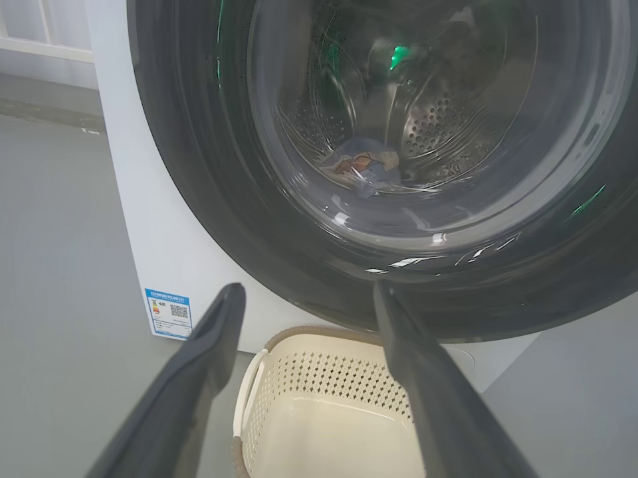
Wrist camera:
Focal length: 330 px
Tell me the distance from the viewpoint to pixel (297, 317).

46.9 cm

Please identify which of pixel (25, 182) and pixel (111, 391) is nearest the camera.

pixel (111, 391)

How much more distant from the viewpoint is pixel (628, 315) than pixel (171, 267)?

40.0 cm

Distance of pixel (68, 429) from the lens?

42.3 cm

I want to know how far pixel (202, 278) is from the camera.

44.5 cm

distance pixel (68, 429) and pixel (25, 182)

68.6 cm

Taking depth into account, what's the distance between pixel (111, 391) and pixel (297, 317)?

29.7 cm

